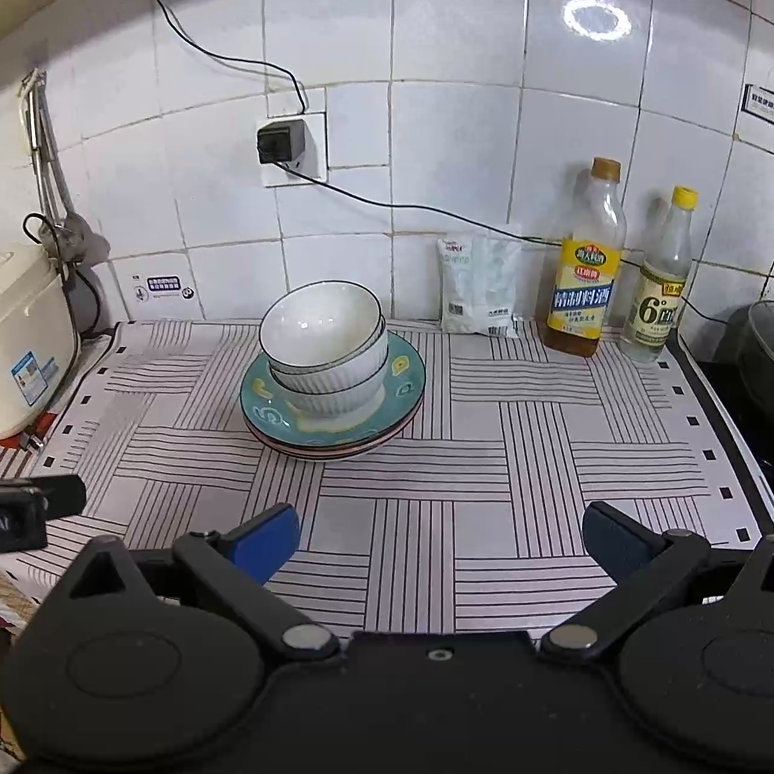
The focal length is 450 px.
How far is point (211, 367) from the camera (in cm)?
55.2
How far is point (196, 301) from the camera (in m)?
0.61
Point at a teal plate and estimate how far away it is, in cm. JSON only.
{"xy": [264, 403], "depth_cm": 46.2}
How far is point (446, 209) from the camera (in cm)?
54.0
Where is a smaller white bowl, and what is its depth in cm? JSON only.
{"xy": [335, 403], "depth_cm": 41.0}
